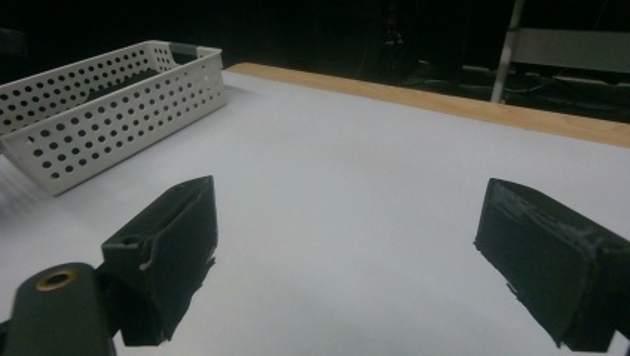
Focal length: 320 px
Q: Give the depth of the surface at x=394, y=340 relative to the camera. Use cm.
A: 19.9
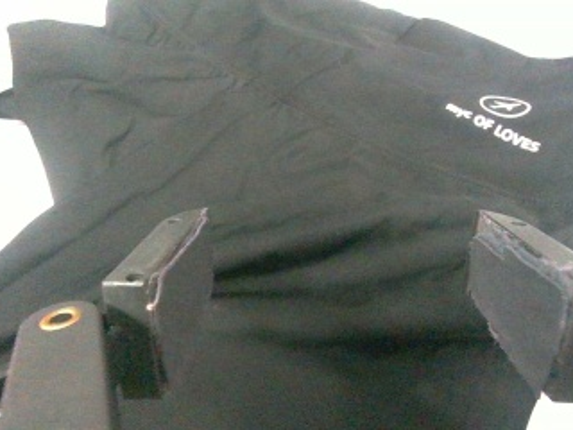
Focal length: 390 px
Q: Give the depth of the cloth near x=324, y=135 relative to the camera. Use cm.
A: 20.4
